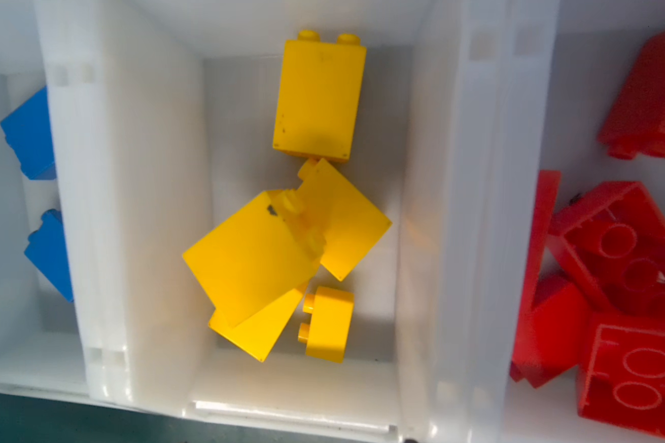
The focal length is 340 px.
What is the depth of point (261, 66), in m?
0.166
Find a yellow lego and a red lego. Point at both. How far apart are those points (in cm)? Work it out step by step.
Yellow lego: at (320, 68), depth: about 13.1 cm
Red lego: at (651, 365), depth: about 12.2 cm
Difference in the image plane: about 15.7 cm
Depth difference = 13.1 - 12.2 = 0.9 cm
Distance = sqrt(difference in the image plane^2 + depth difference^2) = sqrt(15.7^2 + 0.9^2) = 15.7 cm
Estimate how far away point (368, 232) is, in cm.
14.2
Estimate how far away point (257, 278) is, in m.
0.120
